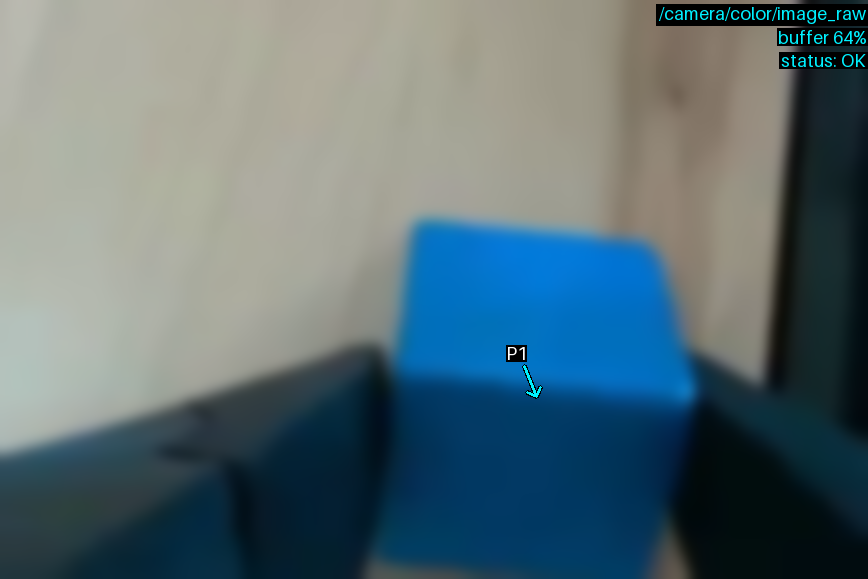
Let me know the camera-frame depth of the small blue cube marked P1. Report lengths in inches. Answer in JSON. {"value_in": 3.3}
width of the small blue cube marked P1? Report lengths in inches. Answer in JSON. {"value_in": 1.0}
